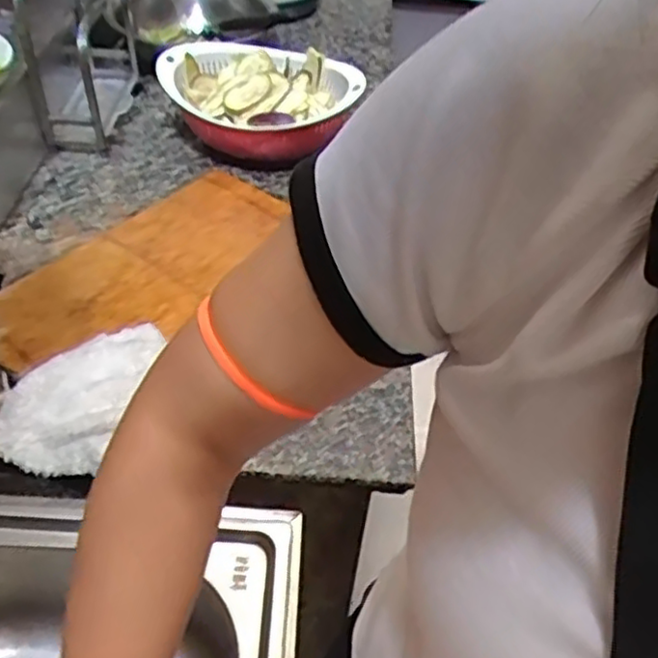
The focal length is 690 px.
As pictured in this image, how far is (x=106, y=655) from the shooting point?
0.32 meters

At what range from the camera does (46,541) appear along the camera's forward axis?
0.59 m

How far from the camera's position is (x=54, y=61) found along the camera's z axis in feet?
3.24

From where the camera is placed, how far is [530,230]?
200 millimetres

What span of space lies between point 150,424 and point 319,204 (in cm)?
14.0

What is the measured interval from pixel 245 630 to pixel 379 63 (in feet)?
3.24

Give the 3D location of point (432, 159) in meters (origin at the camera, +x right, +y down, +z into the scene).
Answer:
(0.032, -0.052, 0.213)

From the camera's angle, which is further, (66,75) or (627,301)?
(66,75)

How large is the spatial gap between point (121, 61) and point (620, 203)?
1068 mm

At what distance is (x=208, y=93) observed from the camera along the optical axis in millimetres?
976

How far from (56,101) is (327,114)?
0.40 meters

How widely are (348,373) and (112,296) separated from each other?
501mm

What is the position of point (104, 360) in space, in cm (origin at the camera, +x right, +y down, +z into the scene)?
(-21.4, 3.0, 66.3)

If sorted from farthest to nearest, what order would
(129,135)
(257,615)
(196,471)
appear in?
(129,135) → (257,615) → (196,471)

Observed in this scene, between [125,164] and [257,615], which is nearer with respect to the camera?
[257,615]

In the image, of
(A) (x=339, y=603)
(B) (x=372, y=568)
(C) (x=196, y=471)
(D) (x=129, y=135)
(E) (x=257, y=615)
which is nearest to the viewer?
(C) (x=196, y=471)

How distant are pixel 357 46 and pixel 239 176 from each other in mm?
476

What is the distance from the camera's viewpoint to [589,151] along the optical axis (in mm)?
191

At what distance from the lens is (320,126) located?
0.90 metres

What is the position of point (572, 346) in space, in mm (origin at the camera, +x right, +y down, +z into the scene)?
(67, 5, 191)

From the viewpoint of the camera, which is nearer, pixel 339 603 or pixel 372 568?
pixel 372 568

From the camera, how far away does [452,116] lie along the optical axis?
209mm

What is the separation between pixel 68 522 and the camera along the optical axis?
0.59m
